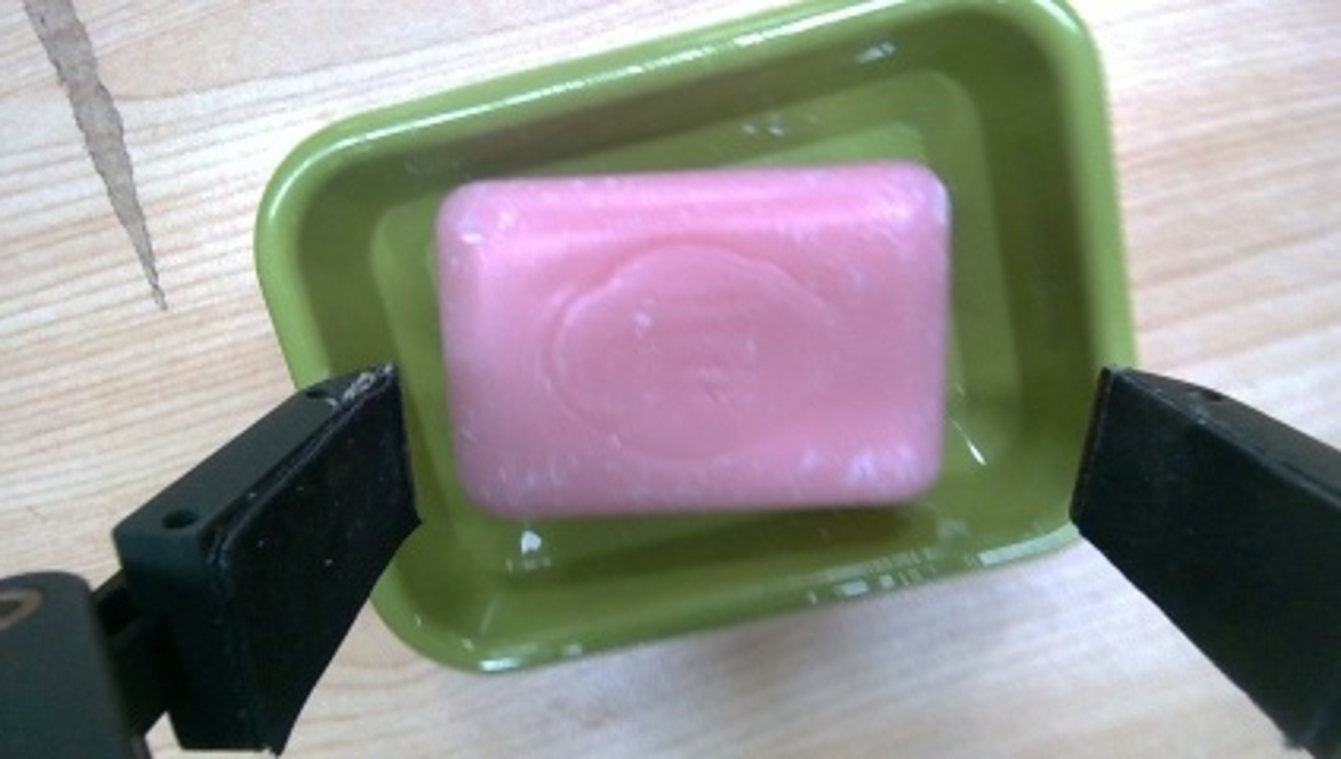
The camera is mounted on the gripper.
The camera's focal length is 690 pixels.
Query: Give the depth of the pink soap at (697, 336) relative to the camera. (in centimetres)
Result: 10 cm from the camera.
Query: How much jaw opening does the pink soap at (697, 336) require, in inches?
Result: About 2 in.
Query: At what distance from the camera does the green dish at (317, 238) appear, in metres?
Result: It's 0.10 m away.
